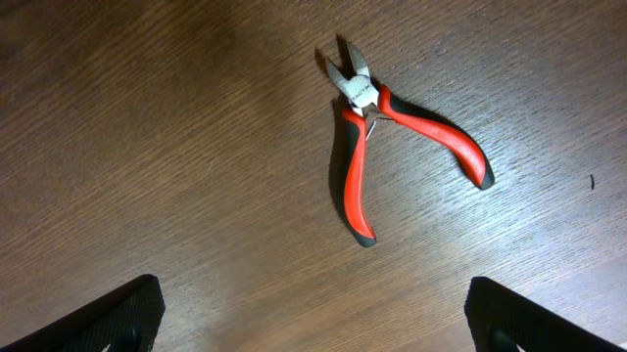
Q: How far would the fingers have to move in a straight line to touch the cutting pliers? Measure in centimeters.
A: Around 9.8 centimeters to the cutting pliers.
